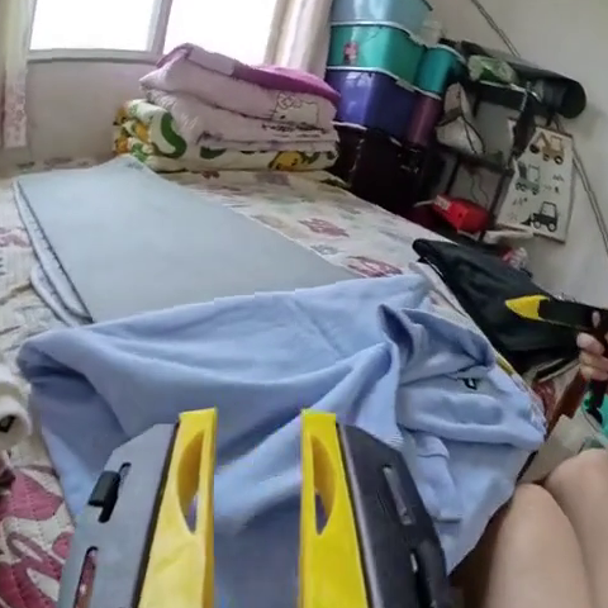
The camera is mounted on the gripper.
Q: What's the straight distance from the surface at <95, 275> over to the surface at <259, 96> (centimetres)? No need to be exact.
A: 140 cm.
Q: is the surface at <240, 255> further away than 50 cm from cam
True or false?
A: True.
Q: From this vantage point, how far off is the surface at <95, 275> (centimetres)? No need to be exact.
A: 54 cm.
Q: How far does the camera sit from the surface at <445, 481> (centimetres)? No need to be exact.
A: 32 cm.
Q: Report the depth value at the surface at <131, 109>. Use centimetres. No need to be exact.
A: 160 cm.
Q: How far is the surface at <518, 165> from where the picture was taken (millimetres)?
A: 2134 mm.
